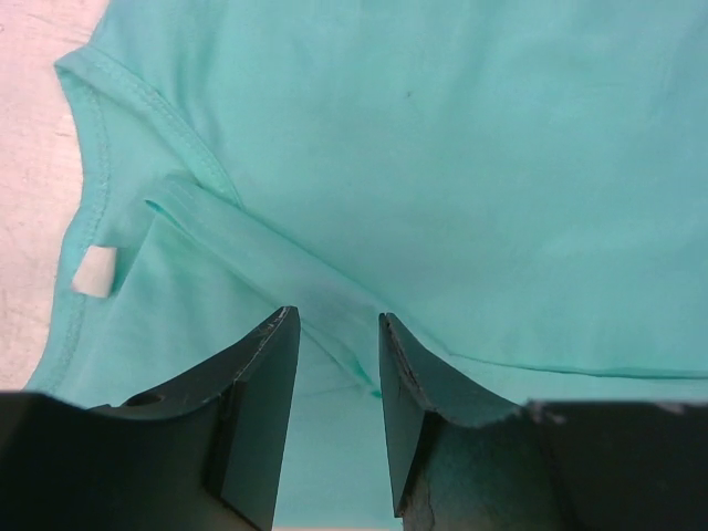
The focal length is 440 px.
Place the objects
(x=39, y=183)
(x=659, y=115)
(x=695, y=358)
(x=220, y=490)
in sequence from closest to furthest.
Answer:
1. (x=220, y=490)
2. (x=39, y=183)
3. (x=659, y=115)
4. (x=695, y=358)

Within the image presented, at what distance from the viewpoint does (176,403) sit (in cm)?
7.1

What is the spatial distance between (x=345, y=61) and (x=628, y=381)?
0.828ft

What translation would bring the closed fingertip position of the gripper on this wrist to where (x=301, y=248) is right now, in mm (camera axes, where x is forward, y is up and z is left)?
(74, 28, 21)

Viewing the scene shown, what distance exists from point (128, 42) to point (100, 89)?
2.5 cm

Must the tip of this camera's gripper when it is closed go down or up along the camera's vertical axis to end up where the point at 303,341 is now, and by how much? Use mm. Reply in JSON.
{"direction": "down", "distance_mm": 20}

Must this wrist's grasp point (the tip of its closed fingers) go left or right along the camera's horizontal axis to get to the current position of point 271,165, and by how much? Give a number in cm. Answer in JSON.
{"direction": "left", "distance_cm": 3.5}

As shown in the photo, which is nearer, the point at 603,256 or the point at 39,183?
the point at 39,183

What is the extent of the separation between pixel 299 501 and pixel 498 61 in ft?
0.86

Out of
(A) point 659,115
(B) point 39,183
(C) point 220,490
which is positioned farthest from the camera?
(A) point 659,115

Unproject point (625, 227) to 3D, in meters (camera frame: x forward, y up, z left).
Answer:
(0.255, 0.026, -0.162)

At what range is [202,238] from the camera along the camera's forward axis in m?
0.21

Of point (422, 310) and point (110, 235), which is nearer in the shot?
point (110, 235)

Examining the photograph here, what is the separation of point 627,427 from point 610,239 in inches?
10.26

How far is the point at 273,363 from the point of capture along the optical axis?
108mm

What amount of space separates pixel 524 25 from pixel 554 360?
0.617 ft

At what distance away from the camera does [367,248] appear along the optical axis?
0.23m

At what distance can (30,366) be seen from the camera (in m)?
0.21

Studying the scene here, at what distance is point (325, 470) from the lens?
0.794 feet

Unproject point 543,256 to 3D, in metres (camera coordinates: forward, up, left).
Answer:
(0.248, 0.008, -0.110)

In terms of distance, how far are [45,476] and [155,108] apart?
0.20 meters

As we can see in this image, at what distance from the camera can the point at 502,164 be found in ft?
0.78

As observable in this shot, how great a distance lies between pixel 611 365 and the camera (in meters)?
0.27

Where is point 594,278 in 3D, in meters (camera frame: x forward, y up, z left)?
(0.256, -0.005, -0.144)

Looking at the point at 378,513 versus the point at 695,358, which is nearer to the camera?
the point at 378,513

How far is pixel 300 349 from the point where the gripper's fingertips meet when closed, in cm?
8.8

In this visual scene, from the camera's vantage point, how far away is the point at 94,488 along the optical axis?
0.04 m
